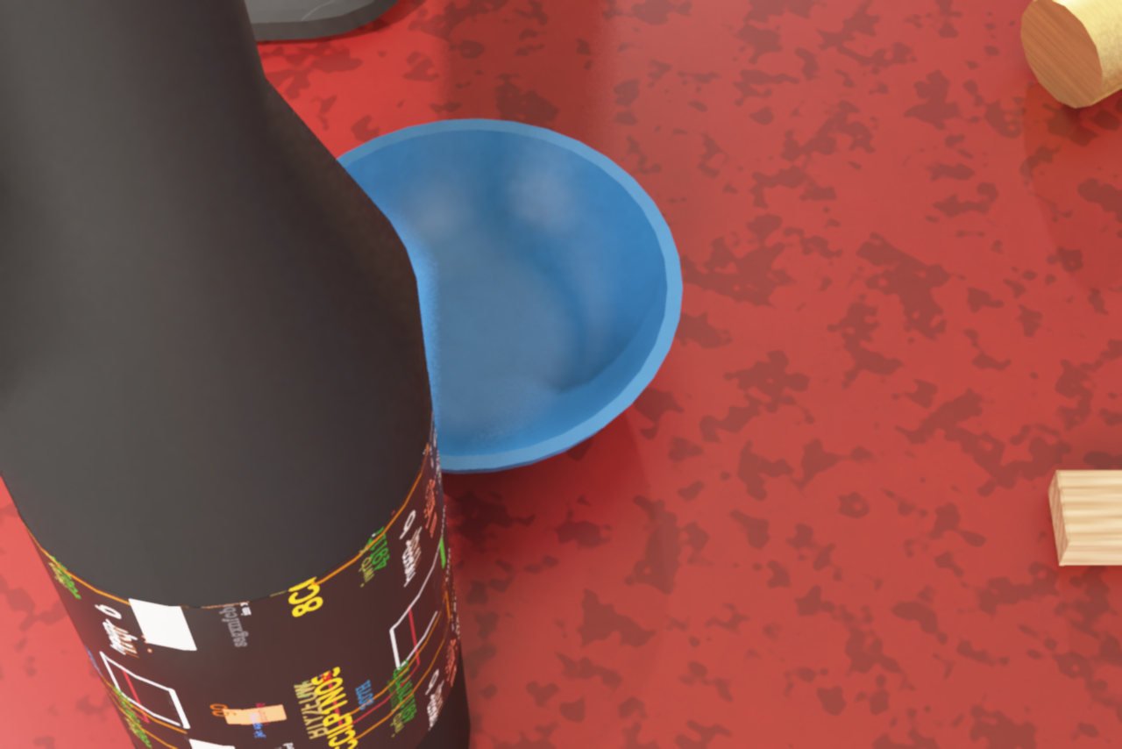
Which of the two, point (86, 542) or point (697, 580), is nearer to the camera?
point (86, 542)

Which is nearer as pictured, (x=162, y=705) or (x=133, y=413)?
(x=133, y=413)

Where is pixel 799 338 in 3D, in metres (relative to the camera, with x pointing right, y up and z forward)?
(0.051, 0.008, 0.421)

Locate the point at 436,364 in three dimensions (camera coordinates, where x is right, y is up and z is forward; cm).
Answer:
(-2.6, 0.2, 41.4)

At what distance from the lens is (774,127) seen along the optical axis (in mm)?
453

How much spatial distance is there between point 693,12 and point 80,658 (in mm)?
209

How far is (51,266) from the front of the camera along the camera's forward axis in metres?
0.22

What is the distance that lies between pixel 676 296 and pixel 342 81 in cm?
11.2

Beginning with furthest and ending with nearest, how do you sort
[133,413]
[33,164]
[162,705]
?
[162,705] > [133,413] > [33,164]

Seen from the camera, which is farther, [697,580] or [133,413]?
[697,580]

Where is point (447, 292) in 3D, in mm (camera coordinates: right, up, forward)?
(-24, 18, 423)

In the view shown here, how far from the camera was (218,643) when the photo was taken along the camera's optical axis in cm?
27.0

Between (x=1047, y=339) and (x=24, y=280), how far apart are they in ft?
0.84

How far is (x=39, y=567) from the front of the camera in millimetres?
393

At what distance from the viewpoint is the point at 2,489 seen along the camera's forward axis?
40.3 cm

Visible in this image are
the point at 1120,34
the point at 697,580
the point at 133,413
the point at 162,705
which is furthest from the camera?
the point at 1120,34

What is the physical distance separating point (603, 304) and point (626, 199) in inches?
0.90

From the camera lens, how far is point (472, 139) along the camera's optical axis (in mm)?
421

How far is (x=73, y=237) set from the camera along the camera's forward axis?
0.711ft

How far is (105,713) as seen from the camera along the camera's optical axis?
37.6 cm

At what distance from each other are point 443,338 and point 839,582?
0.10 metres

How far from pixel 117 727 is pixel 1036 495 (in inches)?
7.36

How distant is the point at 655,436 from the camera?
0.41 meters
